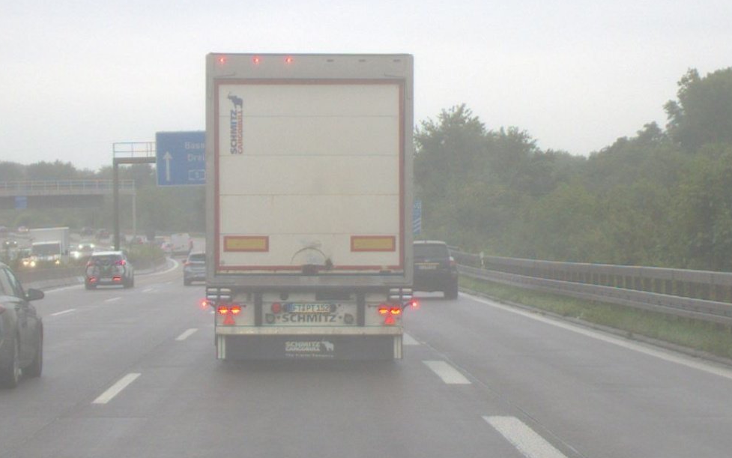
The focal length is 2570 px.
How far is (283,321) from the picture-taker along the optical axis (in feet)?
102

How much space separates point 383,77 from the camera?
31.0m

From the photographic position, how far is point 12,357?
25988 millimetres

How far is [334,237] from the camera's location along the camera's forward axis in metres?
31.1

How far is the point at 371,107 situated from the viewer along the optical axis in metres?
31.1

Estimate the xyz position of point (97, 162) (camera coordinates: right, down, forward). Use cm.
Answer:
(-324, -80, 3089)

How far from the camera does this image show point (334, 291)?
31.1 meters

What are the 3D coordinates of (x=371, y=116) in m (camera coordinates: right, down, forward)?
(0.07, -1.35, 31.14)

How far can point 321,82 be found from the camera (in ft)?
102

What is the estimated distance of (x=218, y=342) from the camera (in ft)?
102

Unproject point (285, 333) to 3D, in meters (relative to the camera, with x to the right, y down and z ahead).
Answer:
(-0.98, 1.26, 31.04)

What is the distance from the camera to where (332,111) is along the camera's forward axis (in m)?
31.1
